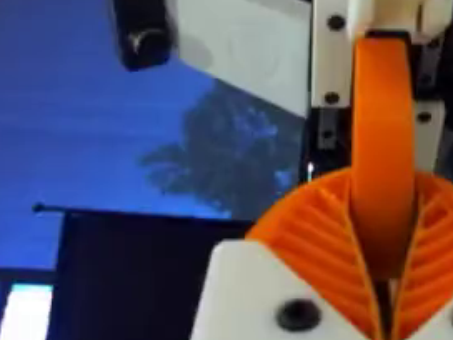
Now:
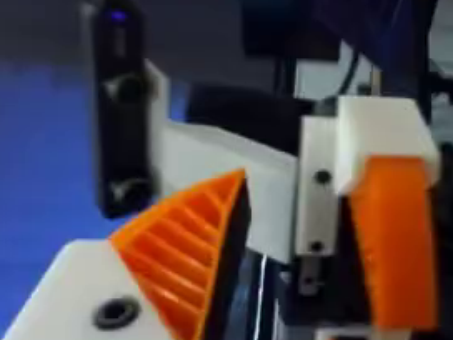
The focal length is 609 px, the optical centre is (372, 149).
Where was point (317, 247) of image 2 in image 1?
[332, 99]
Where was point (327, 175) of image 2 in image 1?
[340, 21]
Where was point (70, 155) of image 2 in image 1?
hidden
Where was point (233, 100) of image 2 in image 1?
out of view
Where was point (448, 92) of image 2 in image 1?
out of view
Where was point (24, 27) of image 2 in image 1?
out of view
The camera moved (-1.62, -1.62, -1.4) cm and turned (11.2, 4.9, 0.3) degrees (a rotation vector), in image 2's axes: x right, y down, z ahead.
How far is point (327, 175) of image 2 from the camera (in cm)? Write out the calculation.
Same point in image 1: (340, 21)
Lens distortion: small
With the camera's turn undone = (340, 21) rotated by (-11.2, -4.9, -0.3) degrees = (288, 142)
Parallax in x = 288 - 327 = -39 px
Pixels from centre = 288 - 372 = -84 px
Depth = (focal length * move right - pixels from centre * move ahead) / parallax = (609 * (-1.62) - (-84) * (-1.4)) / (-39) = (-986.58 - 117.6) / (-39) = -1104.18 / (-39) = 28.3 cm
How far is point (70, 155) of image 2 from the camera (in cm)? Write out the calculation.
Same point in image 1: hidden, so can't triangulate
Depth by eye ~ 270.0 cm
